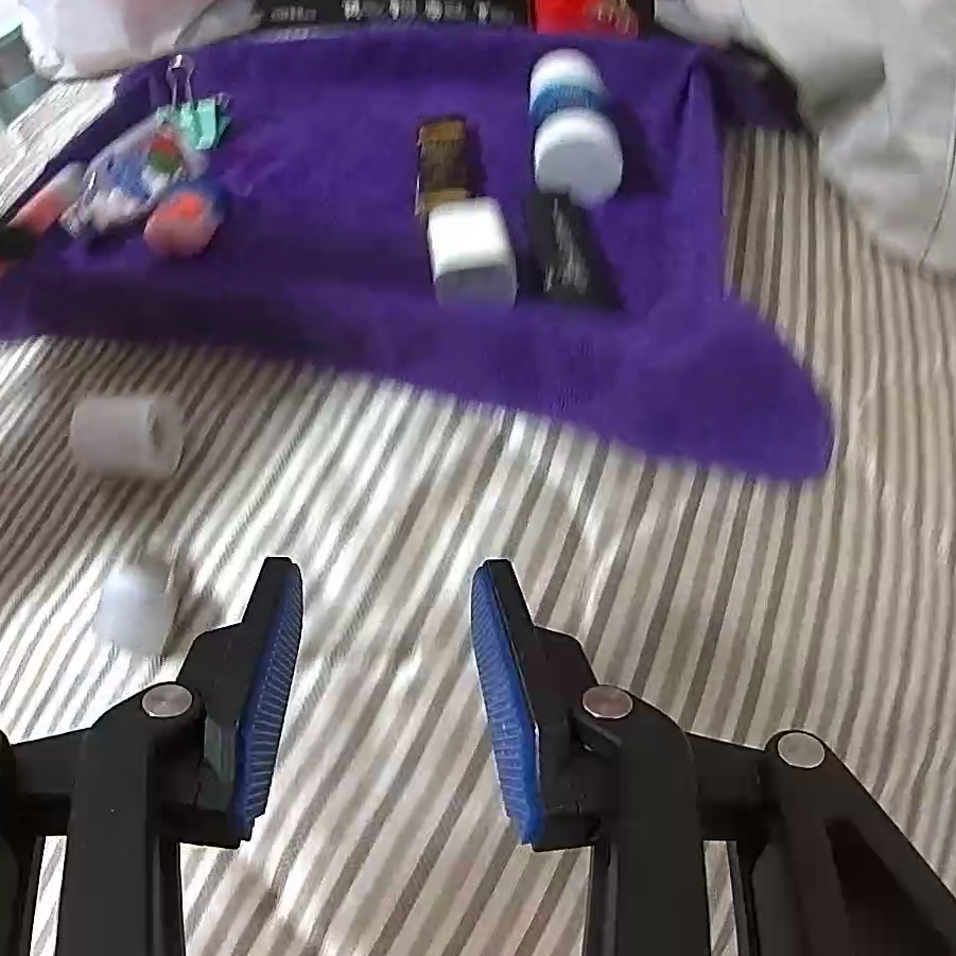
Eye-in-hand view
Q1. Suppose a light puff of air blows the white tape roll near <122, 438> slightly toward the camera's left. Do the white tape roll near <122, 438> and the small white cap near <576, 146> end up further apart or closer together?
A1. further apart

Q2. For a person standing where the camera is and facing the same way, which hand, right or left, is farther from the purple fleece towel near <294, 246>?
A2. right

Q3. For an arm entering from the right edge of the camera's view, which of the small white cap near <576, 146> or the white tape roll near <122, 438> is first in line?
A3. the small white cap

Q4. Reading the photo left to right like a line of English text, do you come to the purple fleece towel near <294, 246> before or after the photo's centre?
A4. before

